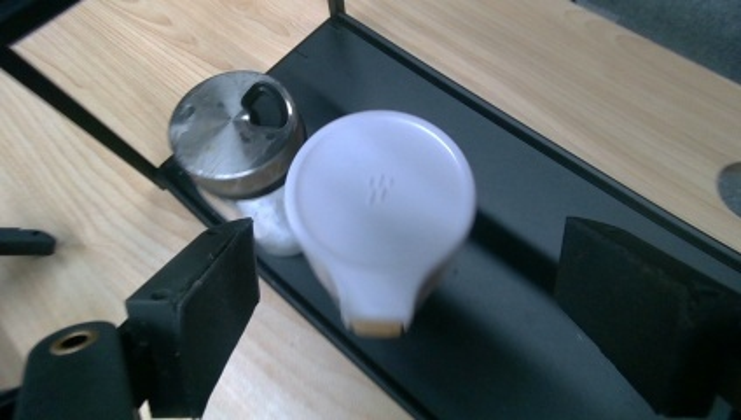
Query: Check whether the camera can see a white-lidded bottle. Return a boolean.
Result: True
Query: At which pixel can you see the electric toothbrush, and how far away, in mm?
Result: I'd need a view that shows the electric toothbrush, and this one doesn't.
